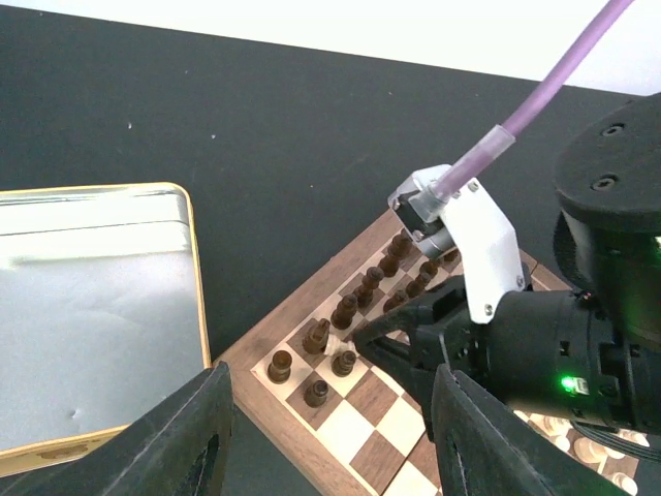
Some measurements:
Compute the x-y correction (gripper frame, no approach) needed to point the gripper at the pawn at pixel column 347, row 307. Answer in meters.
0.008 m to the right and 0.094 m down

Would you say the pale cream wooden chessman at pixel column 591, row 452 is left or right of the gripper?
right

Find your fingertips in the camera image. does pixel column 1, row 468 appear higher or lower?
lower

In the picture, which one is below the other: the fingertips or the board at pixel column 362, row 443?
the board at pixel column 362, row 443

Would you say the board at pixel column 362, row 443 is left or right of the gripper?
right

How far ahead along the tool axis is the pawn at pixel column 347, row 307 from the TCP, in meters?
0.177 m

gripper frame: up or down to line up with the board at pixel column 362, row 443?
down

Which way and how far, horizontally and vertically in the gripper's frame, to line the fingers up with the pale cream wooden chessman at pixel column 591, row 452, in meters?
0.197 m to the right and 0.201 m down

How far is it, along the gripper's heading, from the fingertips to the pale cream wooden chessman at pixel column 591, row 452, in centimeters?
14.1 cm

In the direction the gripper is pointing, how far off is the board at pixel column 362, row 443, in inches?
4.8 in

